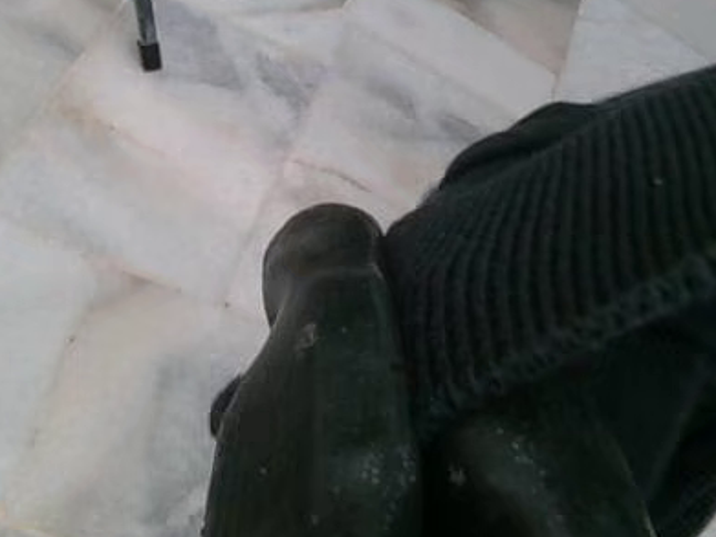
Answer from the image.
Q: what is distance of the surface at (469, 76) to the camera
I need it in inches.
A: 37.2
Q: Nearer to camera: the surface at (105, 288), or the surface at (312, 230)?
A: surface at (312, 230)
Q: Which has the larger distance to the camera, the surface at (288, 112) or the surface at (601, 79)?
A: surface at (601, 79)
